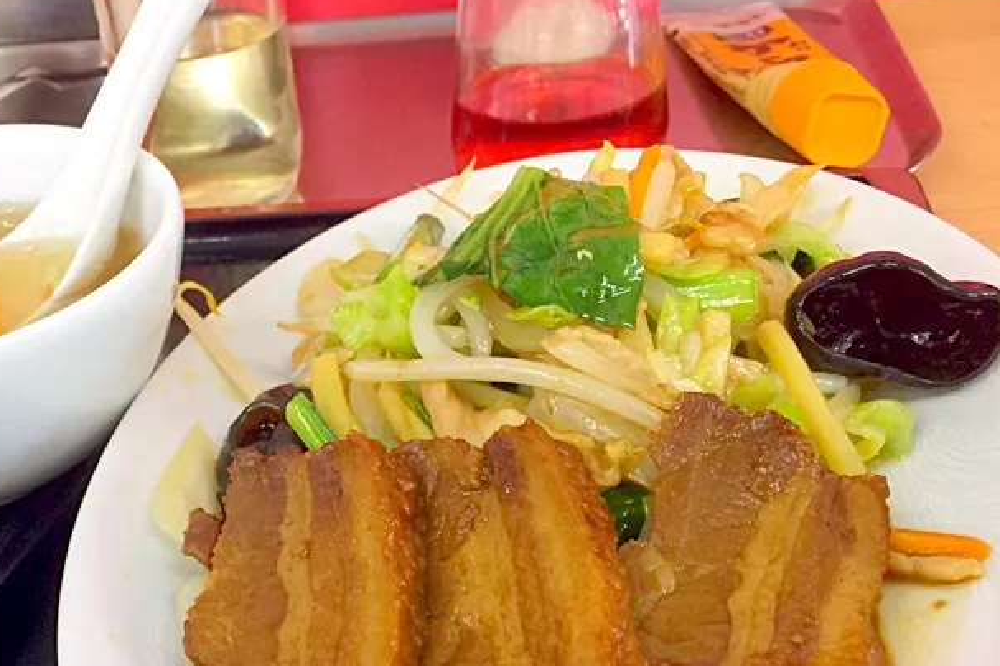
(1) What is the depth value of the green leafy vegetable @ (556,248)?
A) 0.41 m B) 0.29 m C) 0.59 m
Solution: A
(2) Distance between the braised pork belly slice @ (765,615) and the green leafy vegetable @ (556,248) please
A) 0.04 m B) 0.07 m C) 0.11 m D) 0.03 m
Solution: C
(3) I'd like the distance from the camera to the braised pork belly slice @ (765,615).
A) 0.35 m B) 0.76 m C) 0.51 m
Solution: A
